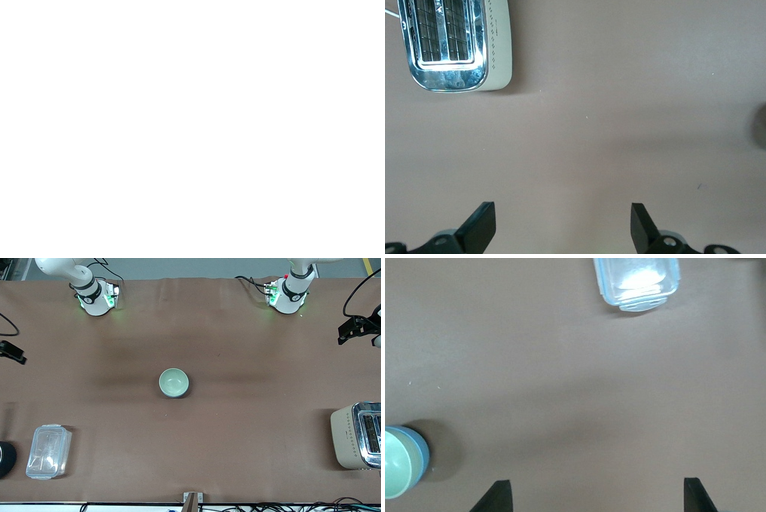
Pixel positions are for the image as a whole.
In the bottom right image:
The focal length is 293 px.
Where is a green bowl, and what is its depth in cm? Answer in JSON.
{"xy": [389, 462], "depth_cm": 56.6}
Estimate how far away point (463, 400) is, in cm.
59.5
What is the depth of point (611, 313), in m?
0.569
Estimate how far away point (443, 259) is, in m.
0.563
